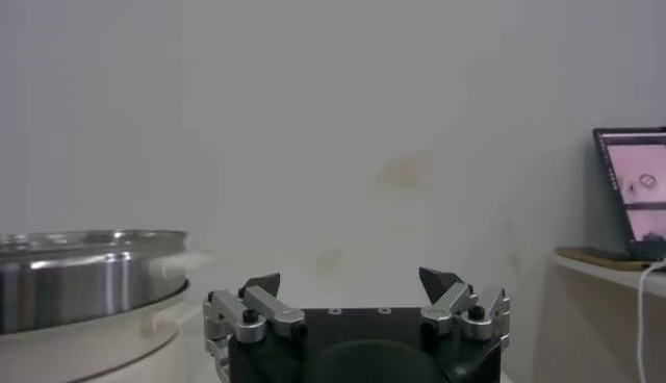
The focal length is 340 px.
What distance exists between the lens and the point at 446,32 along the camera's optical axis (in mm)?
691

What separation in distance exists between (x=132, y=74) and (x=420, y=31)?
625mm

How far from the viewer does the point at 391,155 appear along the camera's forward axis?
2.273ft

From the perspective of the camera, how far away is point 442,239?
2.230 ft

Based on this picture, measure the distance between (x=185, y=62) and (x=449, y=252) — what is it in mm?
682

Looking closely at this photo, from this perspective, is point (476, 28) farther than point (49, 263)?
Yes

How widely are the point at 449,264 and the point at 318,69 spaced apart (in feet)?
1.56

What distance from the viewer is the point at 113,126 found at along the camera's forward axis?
0.74 meters

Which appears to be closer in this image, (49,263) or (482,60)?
(49,263)

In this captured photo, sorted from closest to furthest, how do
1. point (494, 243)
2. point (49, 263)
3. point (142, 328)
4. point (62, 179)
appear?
point (49, 263)
point (142, 328)
point (494, 243)
point (62, 179)

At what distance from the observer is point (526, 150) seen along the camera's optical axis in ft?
2.21

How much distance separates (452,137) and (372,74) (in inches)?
8.16

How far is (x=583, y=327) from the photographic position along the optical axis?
0.66 m

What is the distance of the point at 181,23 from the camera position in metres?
0.74

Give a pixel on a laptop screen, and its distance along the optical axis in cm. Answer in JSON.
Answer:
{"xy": [635, 192], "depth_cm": 61.7}

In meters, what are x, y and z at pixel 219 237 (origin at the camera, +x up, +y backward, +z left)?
(-0.083, -0.720, 0.245)

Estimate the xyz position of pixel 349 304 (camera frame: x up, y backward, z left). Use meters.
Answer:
(-0.214, -0.692, -0.027)

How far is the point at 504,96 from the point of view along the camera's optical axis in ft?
2.23
